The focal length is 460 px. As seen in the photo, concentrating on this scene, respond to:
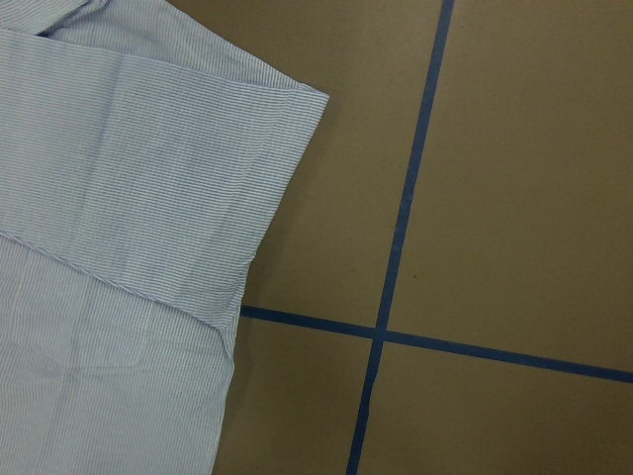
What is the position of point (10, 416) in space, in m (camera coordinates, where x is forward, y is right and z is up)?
(0.386, -0.261, -0.153)

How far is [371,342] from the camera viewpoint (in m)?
0.407

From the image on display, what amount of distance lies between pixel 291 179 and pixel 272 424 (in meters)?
0.217

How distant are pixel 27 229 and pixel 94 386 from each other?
0.477 feet

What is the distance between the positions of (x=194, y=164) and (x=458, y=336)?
0.907 feet

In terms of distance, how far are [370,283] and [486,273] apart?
104mm

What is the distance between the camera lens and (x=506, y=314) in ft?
1.349

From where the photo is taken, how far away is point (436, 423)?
41.3 centimetres

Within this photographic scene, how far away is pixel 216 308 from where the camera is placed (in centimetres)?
38.8

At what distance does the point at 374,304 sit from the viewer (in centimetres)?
40.5

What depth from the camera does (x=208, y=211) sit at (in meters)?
0.388

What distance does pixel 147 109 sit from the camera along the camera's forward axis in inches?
15.11

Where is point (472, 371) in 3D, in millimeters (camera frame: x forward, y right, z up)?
(412, 139, -122)

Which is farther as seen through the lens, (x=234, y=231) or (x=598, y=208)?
(x=598, y=208)

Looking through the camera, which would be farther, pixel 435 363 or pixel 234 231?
pixel 435 363

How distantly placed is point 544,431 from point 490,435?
0.051m

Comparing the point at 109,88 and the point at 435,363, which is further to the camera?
the point at 435,363

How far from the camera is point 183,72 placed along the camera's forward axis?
38.4cm

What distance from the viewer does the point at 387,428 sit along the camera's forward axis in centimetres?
41.1

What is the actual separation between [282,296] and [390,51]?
9.15 inches

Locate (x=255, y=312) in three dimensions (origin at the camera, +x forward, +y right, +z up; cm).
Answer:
(40.2, -5.5, -6.7)
